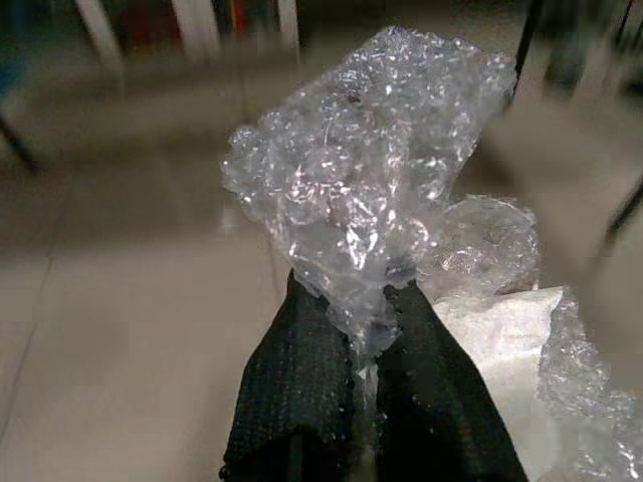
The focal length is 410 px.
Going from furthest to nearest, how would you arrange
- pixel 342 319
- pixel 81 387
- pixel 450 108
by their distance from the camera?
pixel 81 387 > pixel 450 108 > pixel 342 319

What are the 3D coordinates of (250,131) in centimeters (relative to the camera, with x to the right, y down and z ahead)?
(-1.5, -2.2, 8.8)

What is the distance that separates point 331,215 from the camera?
0.076 metres

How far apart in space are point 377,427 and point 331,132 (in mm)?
57

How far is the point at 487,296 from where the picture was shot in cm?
11.3

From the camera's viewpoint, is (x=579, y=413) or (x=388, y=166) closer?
(x=388, y=166)

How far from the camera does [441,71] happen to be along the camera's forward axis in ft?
0.321

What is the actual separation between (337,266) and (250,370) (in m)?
0.022

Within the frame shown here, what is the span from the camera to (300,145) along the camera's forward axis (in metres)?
0.086

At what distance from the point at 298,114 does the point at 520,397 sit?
3.56 inches

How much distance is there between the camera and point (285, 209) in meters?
0.078

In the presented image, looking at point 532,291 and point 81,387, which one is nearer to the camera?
point 532,291

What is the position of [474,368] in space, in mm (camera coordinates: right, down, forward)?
(24, 21, 62)

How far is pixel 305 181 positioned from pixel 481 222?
6.4 centimetres

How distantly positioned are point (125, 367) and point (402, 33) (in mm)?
915

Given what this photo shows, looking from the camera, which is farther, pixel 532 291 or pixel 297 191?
pixel 532 291

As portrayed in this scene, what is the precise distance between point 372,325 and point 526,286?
0.068 meters

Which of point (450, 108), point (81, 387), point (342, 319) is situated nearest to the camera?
point (342, 319)

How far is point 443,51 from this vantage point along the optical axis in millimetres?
102

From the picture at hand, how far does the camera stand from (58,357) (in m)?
0.867

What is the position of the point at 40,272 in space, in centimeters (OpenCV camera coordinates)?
(-67.9, 9.6, 99.4)

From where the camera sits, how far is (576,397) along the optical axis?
10.9 centimetres

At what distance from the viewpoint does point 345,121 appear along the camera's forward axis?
0.089m
